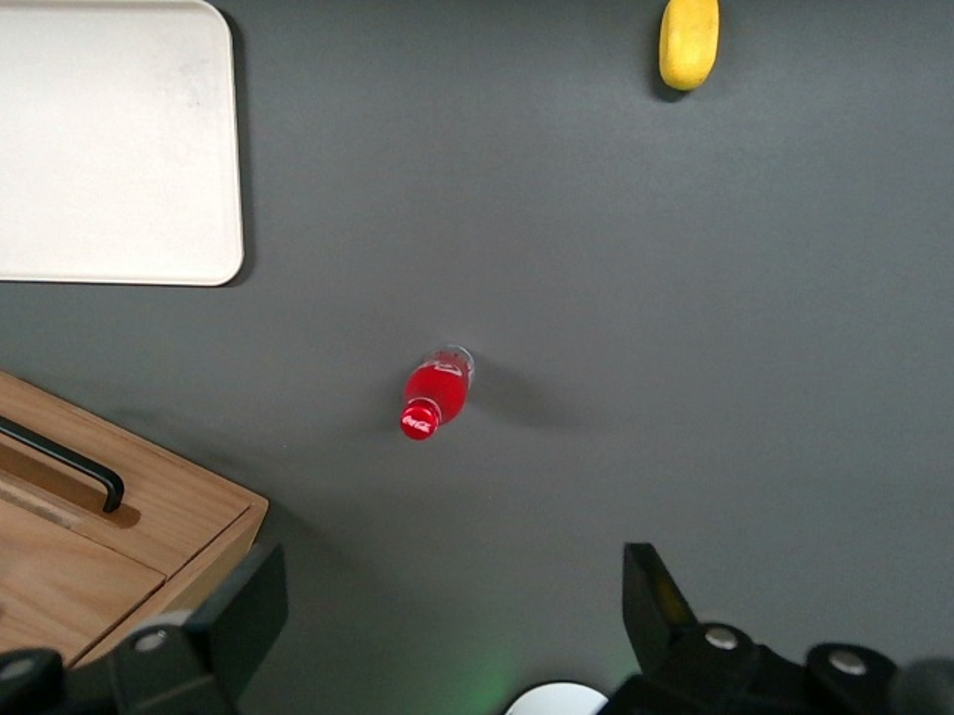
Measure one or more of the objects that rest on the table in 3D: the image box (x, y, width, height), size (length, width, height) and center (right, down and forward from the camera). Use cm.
red coca-cola bottle: [401, 346, 73, 93], [4.5, 4.2, 18.6], [-3.0, 2.1, 51.1] cm

